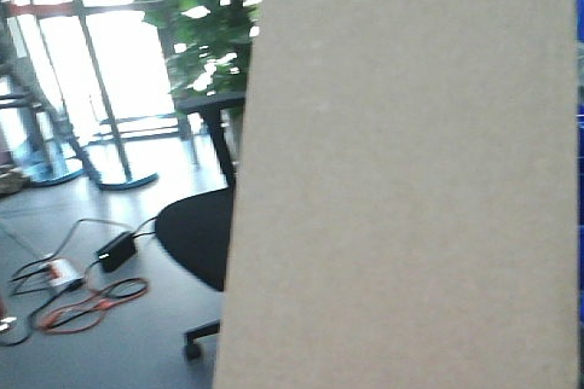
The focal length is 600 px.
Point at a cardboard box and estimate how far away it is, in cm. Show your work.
Pixel: (402, 239)
Opposite edges: (226, 287), (578, 287)
Size in the image = 578 - 226 = 352 px
Actual size ≈ 4.6 cm
Depth = focal length × actual size / size in the image = 600 × 4.6 / 352 = 7.8 cm
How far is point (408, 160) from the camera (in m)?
0.08
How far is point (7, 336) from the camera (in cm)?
213.2
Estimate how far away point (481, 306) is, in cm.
7.8
